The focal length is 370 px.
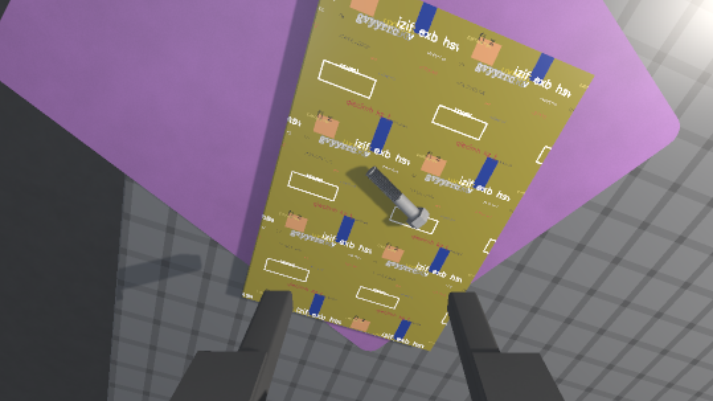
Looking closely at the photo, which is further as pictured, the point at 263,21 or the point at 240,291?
the point at 240,291

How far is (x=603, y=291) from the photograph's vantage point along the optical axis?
0.26m

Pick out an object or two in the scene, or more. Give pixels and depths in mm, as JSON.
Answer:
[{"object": "bolt", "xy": [400, 199], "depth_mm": 217}, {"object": "book", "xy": [422, 131], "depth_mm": 209}]

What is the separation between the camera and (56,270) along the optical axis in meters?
1.35

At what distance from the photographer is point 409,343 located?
278 millimetres

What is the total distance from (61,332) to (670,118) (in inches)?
75.15

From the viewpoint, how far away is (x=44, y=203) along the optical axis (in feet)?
4.06

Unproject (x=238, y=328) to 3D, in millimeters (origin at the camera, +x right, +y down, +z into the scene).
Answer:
(-92, 101, 297)

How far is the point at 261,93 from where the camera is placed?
0.710 feet

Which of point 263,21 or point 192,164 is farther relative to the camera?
point 192,164

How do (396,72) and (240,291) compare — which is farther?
(240,291)

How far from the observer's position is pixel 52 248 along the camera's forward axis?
1.31 m

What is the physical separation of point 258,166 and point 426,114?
0.353ft

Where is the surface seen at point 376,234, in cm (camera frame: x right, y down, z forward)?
(1.4, 2.2, 23.9)

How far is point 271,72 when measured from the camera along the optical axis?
0.692 feet

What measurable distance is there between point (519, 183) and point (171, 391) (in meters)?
0.34

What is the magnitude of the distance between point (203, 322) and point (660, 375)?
0.37m

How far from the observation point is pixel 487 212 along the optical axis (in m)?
0.23
